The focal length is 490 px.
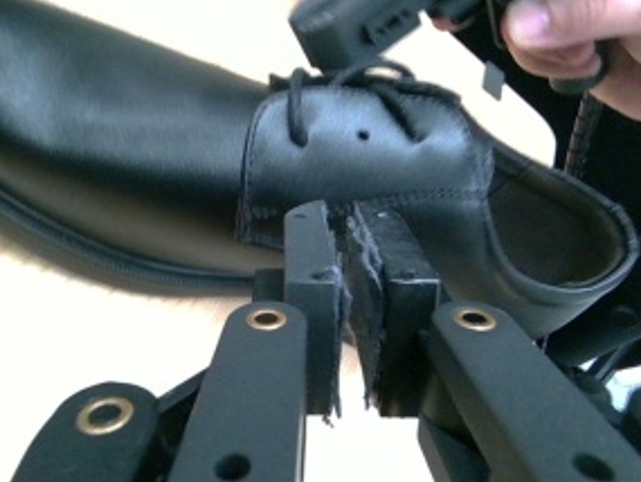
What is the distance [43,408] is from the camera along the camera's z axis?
0.146 meters

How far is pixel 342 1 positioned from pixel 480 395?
148mm

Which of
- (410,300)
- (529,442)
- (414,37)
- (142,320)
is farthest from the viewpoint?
(414,37)

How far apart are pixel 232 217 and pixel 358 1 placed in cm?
8.5

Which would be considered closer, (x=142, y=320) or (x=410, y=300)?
(x=410, y=300)

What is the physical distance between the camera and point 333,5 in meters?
0.167

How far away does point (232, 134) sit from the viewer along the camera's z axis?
0.538 feet

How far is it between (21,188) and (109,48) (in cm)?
5.6

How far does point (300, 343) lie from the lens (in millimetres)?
65

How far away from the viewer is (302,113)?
16.8 centimetres

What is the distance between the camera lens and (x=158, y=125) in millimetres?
158

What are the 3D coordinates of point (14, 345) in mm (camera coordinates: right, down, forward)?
(-97, 33, 149)

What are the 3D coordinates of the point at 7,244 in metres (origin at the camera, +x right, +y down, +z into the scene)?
(-0.108, 0.001, 0.161)

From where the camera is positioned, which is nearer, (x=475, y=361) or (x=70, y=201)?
(x=475, y=361)

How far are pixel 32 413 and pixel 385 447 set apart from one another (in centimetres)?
13.5

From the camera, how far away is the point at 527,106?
449 mm

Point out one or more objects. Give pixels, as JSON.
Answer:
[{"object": "black leather lace-up shoe", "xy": [95, 102]}]

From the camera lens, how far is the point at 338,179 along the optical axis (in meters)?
0.169
